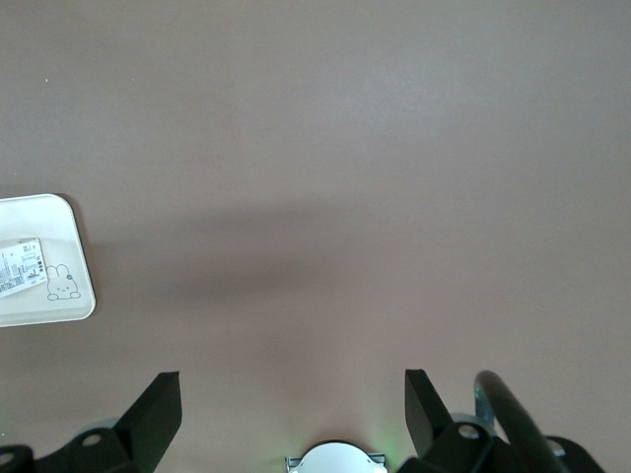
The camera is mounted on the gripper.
- Which of these is closer to the viewer: pixel (338, 204) or pixel (159, 404)?
- Pixel (159, 404).
- Which of these is closer to the viewer: pixel (373, 379) or pixel (482, 152)?
- Pixel (482, 152).
- Less than 30 centimeters from the camera: is that where pixel (96, 210) is? Answer yes or no.
- No.
- What's the camera's distance to pixel (556, 137)?
- Approximately 55.9 centimeters.
- Find the depth of pixel (200, 222).
- Approximately 61.5 centimeters.
- how far is pixel (373, 379) from pixel (338, 204) in real life
- Approximately 31.6 centimeters.
